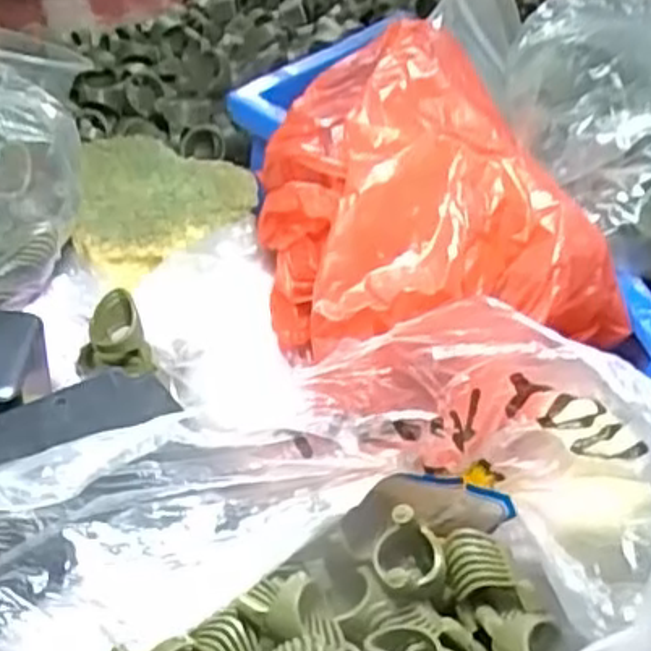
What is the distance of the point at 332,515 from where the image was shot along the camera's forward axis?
293 mm

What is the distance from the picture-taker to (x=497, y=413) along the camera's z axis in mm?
291

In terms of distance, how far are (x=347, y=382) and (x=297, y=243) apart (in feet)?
0.337

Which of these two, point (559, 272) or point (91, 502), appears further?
point (559, 272)

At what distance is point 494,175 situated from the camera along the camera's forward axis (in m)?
0.338

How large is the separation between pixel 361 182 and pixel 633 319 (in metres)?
0.115

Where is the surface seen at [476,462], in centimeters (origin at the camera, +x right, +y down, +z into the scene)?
(4.7, 4.5, 29.9)

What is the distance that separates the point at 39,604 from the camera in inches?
10.39

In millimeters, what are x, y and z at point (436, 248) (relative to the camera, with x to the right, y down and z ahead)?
(37, -25, 333)

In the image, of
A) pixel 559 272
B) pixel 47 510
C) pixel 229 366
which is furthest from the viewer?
pixel 229 366

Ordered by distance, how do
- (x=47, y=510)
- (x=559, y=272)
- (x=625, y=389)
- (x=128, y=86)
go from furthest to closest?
(x=128, y=86)
(x=559, y=272)
(x=47, y=510)
(x=625, y=389)

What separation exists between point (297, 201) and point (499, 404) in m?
0.121

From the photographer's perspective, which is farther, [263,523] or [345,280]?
[345,280]

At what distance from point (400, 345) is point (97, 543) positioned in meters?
0.113

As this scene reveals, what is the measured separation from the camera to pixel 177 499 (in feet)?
0.939

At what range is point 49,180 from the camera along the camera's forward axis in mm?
385

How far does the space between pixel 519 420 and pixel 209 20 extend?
0.449m

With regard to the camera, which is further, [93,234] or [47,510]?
[93,234]

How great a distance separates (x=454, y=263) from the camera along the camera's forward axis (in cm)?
33.1

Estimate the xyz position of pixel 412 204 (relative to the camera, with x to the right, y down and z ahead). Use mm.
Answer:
(28, -40, 334)

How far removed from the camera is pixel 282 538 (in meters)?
0.289

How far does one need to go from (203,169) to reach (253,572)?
25.3cm

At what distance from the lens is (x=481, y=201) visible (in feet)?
1.099
